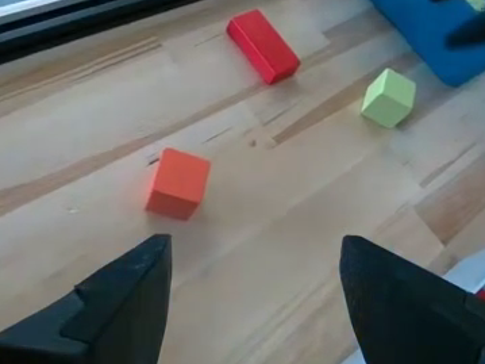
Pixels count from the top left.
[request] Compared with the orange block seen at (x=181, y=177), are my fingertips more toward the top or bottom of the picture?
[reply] bottom
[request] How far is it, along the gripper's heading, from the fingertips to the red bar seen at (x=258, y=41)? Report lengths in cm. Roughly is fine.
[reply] around 27 centimetres
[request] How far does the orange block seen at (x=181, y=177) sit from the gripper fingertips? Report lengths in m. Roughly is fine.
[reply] around 0.15 metres
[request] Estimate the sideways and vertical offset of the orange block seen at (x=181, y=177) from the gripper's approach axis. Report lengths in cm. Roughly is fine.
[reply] left by 4 centimetres / down by 3 centimetres
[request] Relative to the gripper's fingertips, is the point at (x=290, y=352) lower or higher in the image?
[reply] lower
